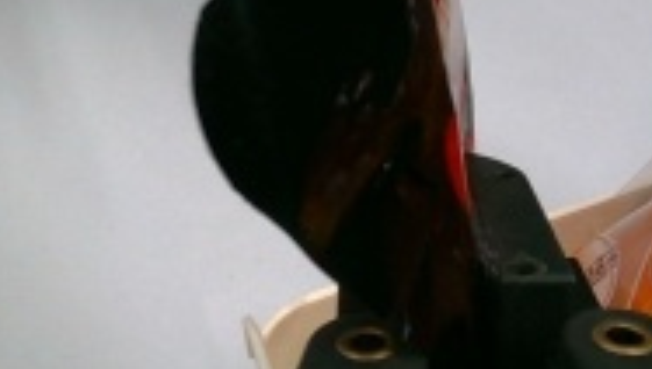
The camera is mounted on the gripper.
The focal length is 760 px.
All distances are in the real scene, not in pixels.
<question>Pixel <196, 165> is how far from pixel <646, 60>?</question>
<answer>roughly 25.0 centimetres</answer>
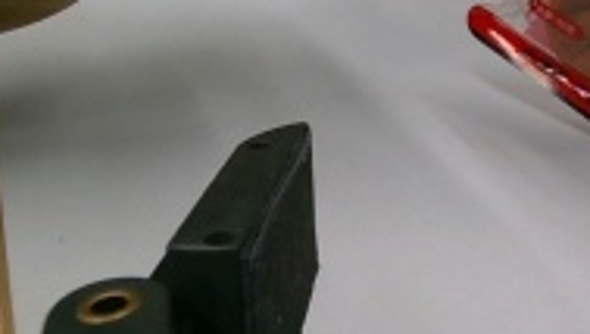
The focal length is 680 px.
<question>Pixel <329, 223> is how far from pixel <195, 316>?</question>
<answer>roughly 22.5 centimetres</answer>
